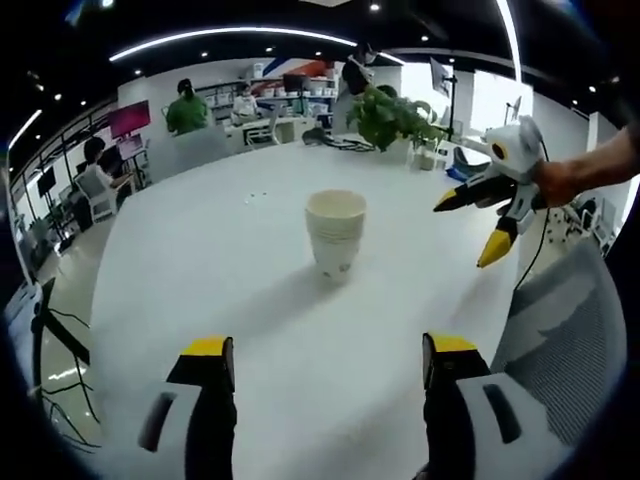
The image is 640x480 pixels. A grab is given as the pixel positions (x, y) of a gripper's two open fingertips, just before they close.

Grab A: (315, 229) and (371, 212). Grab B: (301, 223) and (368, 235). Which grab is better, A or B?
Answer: B

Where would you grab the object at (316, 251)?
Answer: [[300, 221], [371, 223]]

